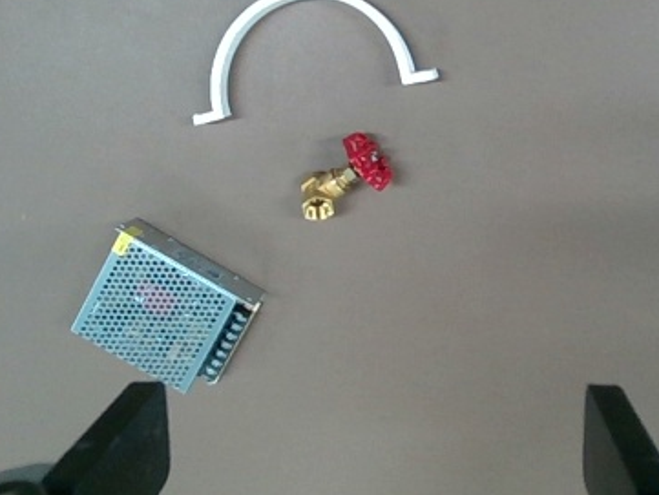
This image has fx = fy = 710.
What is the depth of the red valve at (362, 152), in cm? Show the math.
Actual span ≈ 4.9 cm
Edges: (351, 133), (383, 187)
Apparent span = √((383 − 351)² + (187 − 133)²) = 63 px
Depth = focal length × actual span / apparent span = 710 × 4.9 / 63 = 55.2 cm
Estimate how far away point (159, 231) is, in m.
0.61
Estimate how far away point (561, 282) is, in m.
0.60
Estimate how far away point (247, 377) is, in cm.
62.1
